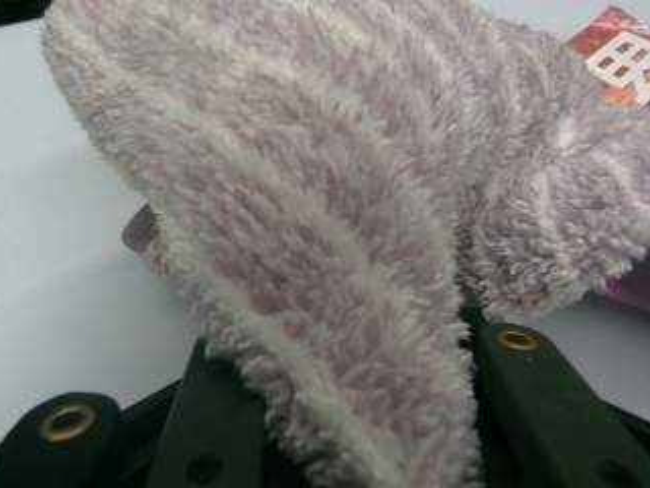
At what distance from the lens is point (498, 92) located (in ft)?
0.272

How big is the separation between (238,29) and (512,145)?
0.056m

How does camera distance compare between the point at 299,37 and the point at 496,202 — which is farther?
the point at 496,202

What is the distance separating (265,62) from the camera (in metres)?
0.062

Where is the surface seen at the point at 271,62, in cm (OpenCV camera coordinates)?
(-0.8, -2.6, 6.2)

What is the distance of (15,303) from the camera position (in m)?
0.135

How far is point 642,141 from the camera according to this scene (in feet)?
0.294

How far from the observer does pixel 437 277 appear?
0.068 metres

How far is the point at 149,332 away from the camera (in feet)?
0.430

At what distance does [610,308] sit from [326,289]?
12.0 centimetres

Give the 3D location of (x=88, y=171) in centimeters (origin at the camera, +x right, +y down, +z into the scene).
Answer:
(-9.4, -2.9, 17.0)

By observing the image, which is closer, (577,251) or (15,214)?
(577,251)

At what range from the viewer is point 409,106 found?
65 millimetres

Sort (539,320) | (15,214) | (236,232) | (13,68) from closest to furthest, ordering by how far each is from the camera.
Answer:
(236,232), (539,320), (15,214), (13,68)

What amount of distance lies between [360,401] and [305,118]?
0.130 feet

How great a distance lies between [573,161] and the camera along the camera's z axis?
0.291ft

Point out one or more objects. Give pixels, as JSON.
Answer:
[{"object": "sock", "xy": [352, 192]}]

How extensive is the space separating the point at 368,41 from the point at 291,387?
0.164ft
